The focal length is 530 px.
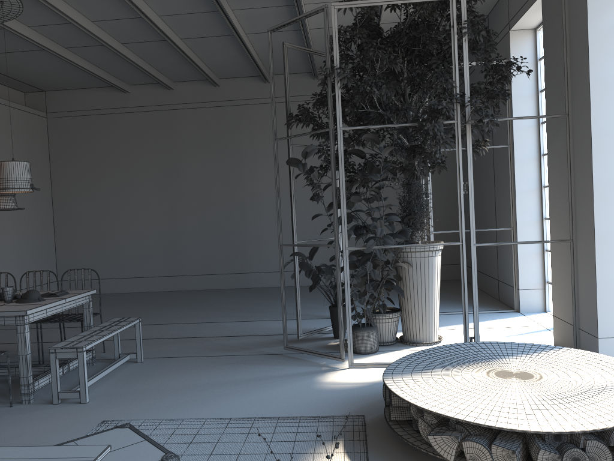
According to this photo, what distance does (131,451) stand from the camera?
8.91 ft

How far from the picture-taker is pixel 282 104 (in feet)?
35.5

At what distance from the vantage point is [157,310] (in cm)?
881

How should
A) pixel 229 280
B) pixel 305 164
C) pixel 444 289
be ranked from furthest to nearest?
pixel 229 280 > pixel 444 289 > pixel 305 164

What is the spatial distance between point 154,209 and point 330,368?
282 inches

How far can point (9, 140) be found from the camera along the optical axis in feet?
32.6

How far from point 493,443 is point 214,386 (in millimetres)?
2668

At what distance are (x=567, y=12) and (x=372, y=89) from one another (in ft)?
6.05

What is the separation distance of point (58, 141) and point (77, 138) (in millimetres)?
423

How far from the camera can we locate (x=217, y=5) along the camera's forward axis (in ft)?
22.4

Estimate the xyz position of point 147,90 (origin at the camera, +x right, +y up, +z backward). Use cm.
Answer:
(-330, 290, -1103)

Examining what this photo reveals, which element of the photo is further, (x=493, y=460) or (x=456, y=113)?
(x=456, y=113)

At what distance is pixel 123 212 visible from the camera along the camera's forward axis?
11.2 m

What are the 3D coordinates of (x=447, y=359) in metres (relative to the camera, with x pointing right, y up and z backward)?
(1.02, -0.94, -3.86)

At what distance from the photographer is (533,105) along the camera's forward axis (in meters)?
7.06

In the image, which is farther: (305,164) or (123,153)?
(123,153)

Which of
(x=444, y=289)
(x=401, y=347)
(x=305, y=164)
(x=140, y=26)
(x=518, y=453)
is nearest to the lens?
(x=518, y=453)

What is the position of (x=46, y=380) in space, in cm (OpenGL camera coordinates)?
(-232, -133, -473)

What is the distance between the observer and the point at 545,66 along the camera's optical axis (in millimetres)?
5342

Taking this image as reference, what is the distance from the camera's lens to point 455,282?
1034 cm

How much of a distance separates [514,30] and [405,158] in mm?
3261

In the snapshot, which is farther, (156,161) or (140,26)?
(156,161)

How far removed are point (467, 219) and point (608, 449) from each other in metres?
7.73
